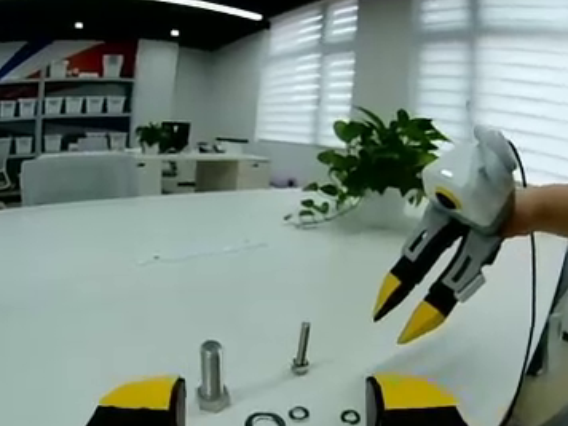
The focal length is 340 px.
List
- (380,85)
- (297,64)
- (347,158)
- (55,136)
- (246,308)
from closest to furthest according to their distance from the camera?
(246,308)
(347,158)
(380,85)
(297,64)
(55,136)

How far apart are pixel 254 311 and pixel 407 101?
8.623 ft

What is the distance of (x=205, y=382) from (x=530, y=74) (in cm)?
255.0

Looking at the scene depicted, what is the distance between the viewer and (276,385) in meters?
0.306

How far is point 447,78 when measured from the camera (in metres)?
2.264

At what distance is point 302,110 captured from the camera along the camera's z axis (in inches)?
146.74

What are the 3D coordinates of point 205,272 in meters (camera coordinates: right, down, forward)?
(-0.136, 0.102, 0.566)

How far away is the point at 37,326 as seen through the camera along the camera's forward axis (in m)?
0.324

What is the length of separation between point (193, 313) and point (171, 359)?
0.340ft

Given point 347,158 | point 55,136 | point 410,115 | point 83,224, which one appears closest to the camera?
point 83,224

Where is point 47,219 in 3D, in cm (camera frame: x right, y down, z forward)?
(-65.6, 0.8, 76.8)

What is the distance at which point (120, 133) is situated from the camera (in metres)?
4.807

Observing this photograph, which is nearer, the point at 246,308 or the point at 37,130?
the point at 246,308

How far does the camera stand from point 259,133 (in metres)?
4.437

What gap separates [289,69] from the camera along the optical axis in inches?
152.36

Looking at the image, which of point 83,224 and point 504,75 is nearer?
point 83,224

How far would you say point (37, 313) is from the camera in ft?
1.151

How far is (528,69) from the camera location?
1.712 meters

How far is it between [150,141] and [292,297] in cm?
347.7

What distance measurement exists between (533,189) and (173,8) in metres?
5.604

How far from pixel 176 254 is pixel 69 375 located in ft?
1.242

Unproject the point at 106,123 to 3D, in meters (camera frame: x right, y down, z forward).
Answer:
(-2.791, -1.461, 4.679)

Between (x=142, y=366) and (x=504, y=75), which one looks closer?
(x=142, y=366)
